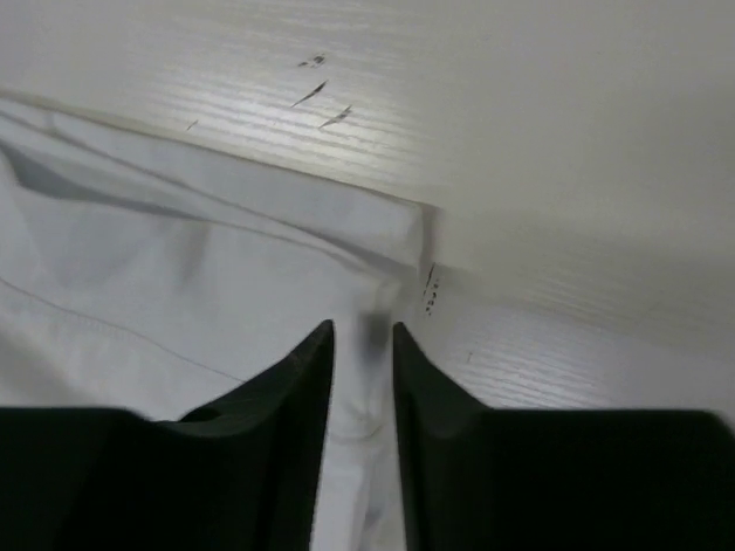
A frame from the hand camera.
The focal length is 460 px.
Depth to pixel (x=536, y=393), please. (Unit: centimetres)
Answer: Looks like 18 centimetres.
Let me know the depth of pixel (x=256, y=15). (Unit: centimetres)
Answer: I'd estimate 18 centimetres.
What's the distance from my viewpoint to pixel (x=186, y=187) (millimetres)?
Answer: Maybe 201 millimetres.
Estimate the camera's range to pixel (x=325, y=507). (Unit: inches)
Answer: Somewhere near 9 inches.
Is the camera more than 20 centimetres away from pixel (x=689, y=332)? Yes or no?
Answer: No.
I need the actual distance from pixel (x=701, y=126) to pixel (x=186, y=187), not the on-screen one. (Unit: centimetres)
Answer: 20 centimetres
